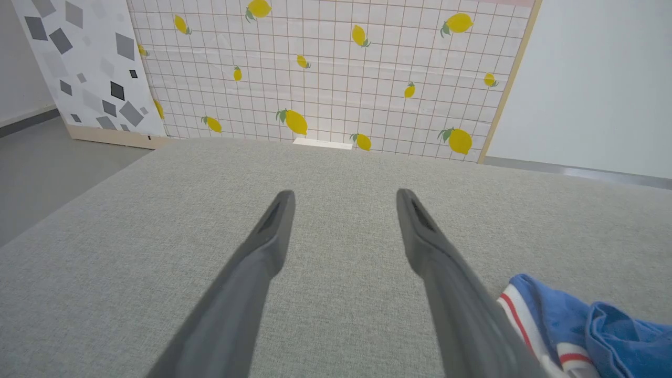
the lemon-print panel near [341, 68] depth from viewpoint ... 84 cm.
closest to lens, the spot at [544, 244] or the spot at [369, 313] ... The spot at [369, 313].
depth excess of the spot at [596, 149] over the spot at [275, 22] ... 20 cm.
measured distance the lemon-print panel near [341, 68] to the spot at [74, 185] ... 109 cm.
